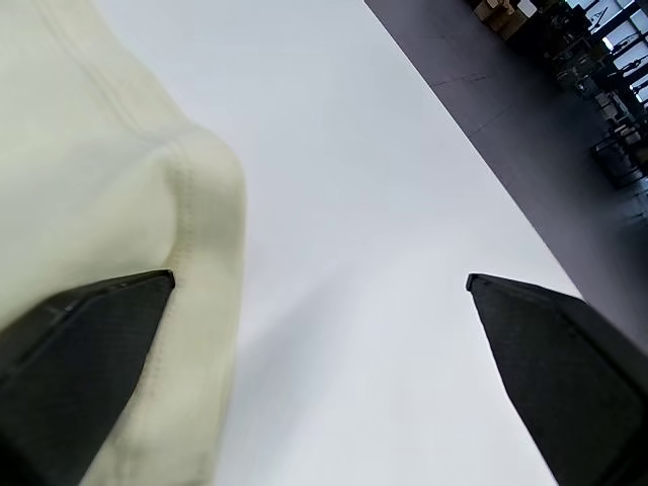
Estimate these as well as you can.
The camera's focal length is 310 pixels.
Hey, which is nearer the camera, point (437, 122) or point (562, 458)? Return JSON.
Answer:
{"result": "point (562, 458)"}
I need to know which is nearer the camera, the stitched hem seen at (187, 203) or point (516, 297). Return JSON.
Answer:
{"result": "point (516, 297)"}
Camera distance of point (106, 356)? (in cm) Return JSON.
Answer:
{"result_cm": 7.1}
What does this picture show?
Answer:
It shows a close-up from a gripper's camera of a pale cream cloth with a stitched edge lying on a white surface, between and beside two dark gripper fingers.
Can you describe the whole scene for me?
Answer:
Two dark gripper fingers reach in from the lower left and lower right over a smooth white surface, with pale yellowish fabric on the left. Beyond the surface's diagonal edge is a grey floor, and in the top right corner there are some boxes, dark cluttered equipment and bright windows.
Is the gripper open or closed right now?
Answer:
The gripper is open, with a wide gap between its two dark fingers.
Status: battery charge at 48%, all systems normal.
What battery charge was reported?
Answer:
The reported battery charge is 48%.
